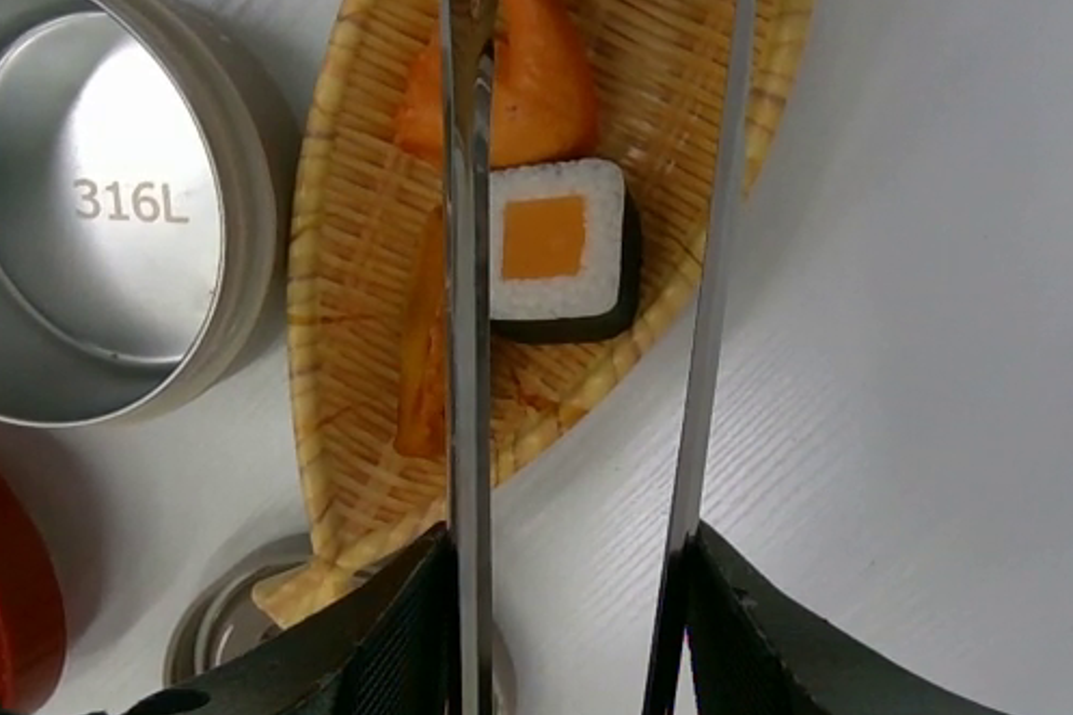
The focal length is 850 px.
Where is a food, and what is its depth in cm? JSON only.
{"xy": [562, 219], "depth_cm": 20.6}
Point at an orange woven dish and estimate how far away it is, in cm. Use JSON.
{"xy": [655, 20], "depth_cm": 21.7}
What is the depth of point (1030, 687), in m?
0.269
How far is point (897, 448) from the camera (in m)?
0.250
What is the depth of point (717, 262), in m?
0.215
